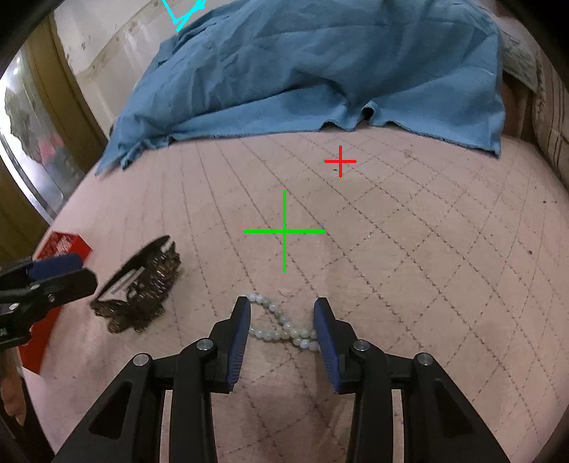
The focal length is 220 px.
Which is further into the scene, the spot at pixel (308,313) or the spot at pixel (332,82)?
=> spot at pixel (332,82)
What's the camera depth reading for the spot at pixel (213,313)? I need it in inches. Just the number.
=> 5.7
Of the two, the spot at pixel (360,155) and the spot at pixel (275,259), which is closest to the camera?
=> spot at pixel (275,259)
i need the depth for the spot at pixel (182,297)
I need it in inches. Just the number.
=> 6.2
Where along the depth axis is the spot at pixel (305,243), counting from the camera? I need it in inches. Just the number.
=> 6.4
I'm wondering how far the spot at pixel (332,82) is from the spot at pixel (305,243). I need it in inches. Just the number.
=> 11.2
